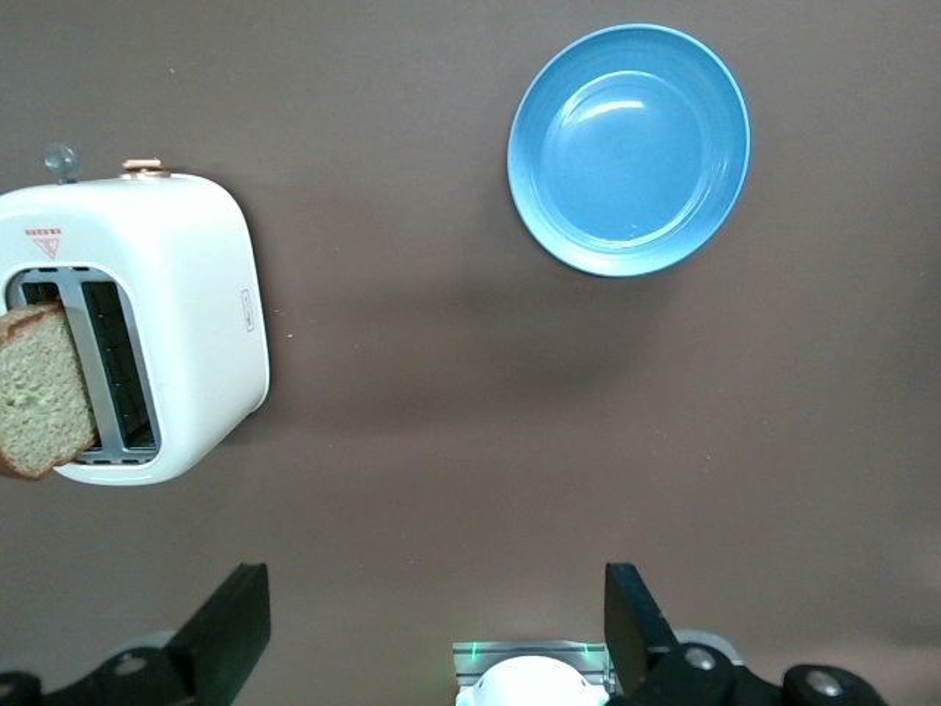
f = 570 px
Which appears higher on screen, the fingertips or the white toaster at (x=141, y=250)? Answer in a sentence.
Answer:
In the shot, the white toaster at (x=141, y=250) appears higher than the fingertips.
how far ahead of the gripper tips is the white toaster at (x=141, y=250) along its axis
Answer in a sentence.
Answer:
Looking down the gripper's axis, the fingertips are behind the white toaster at (x=141, y=250) by 22.1 cm.
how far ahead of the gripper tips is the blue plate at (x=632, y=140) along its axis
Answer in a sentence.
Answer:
Looking down the gripper's axis, the fingertips are behind the blue plate at (x=632, y=140) by 33.9 cm.
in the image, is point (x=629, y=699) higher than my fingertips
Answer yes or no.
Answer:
No.
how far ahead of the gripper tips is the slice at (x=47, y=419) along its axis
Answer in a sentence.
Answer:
Looking down the gripper's axis, the fingertips are behind the slice at (x=47, y=419) by 21.9 cm.
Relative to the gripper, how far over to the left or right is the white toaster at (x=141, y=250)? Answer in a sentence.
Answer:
Measured left/right from the fingertips, the white toaster at (x=141, y=250) sits 21.2 cm left.
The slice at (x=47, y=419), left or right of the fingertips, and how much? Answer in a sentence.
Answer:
The off-center distance of the slice at (x=47, y=419) from the gripper centerline is 28.0 cm left.
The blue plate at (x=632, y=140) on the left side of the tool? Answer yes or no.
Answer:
No
